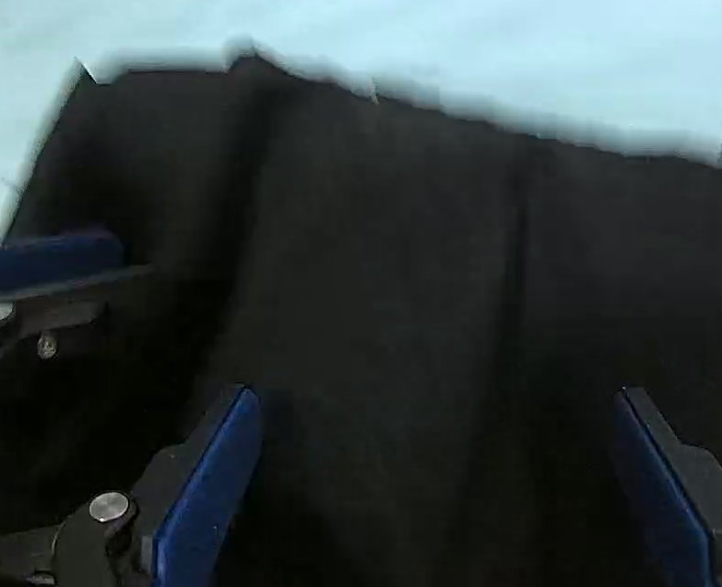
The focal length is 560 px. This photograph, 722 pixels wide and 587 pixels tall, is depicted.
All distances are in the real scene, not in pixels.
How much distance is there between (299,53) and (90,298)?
0.789 feet

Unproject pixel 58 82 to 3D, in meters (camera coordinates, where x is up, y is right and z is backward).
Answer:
(0.166, -0.258, -0.398)

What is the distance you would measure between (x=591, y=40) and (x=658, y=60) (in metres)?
0.039

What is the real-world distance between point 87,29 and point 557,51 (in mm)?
401

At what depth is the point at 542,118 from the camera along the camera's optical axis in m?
0.255

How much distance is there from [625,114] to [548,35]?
71 mm

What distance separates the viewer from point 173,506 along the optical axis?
79 mm

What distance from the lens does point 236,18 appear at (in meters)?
0.358

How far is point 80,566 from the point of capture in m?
0.065

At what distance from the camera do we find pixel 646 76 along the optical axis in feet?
0.813

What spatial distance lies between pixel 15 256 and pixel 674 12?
33.7 centimetres

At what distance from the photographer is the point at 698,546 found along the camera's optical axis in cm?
6.5

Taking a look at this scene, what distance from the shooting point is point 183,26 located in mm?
374

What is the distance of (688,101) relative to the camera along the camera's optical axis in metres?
0.235

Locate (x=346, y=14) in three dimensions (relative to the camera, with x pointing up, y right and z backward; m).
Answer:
(0.176, -0.013, -0.327)

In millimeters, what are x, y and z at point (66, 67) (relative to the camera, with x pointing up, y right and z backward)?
(183, -258, -405)

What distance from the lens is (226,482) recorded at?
0.096 meters
